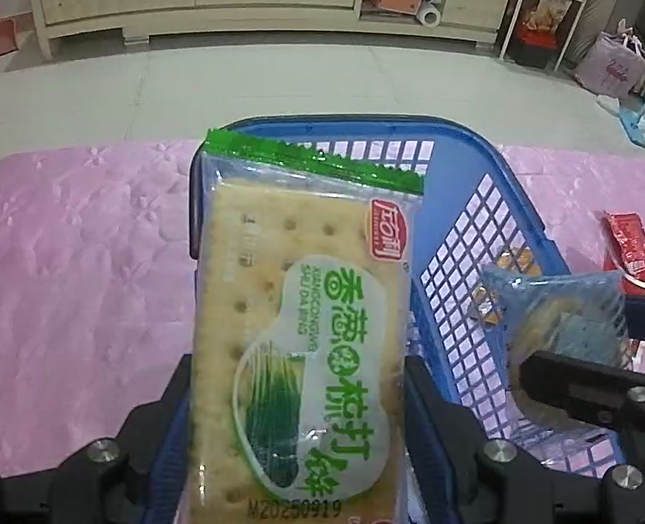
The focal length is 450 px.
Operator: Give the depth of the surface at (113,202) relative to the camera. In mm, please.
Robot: ~361 mm
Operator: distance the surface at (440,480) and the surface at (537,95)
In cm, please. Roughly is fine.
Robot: ~172 cm
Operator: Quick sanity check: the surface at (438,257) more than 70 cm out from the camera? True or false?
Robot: False
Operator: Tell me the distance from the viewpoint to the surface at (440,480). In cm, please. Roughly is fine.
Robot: ~8 cm
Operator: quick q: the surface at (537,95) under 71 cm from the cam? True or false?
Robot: False
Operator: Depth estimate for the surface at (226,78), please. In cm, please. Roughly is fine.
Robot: ~125 cm
